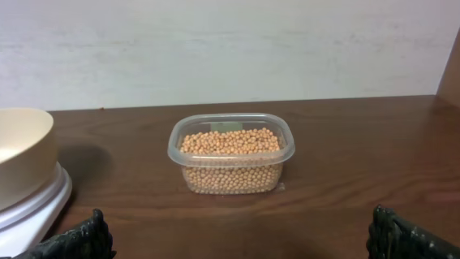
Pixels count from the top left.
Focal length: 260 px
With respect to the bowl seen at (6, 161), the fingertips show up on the right side of the frame.
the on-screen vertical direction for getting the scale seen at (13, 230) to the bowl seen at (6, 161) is up
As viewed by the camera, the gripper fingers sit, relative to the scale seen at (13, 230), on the right.
